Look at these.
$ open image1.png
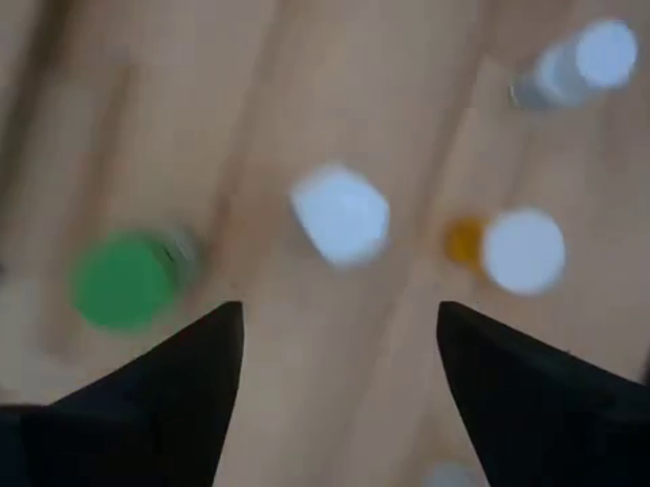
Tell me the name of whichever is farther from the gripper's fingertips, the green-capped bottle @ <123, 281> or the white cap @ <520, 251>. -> The white cap.
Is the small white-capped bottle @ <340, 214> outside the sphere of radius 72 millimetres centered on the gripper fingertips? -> Yes.
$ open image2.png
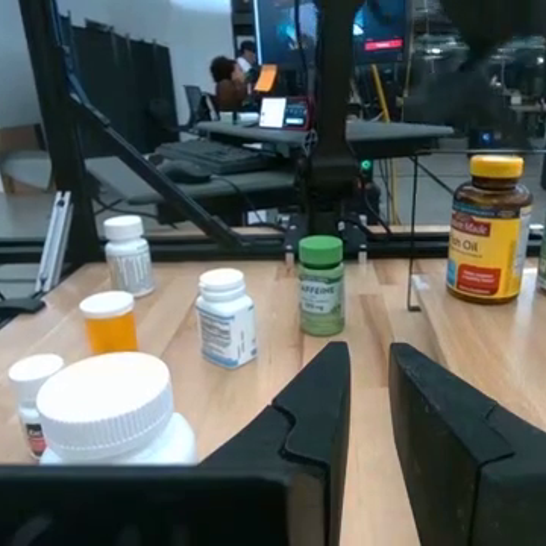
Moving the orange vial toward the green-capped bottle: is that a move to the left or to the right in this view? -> Right.
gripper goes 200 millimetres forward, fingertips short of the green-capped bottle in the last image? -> Yes.
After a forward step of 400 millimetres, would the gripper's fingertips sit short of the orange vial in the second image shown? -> No.
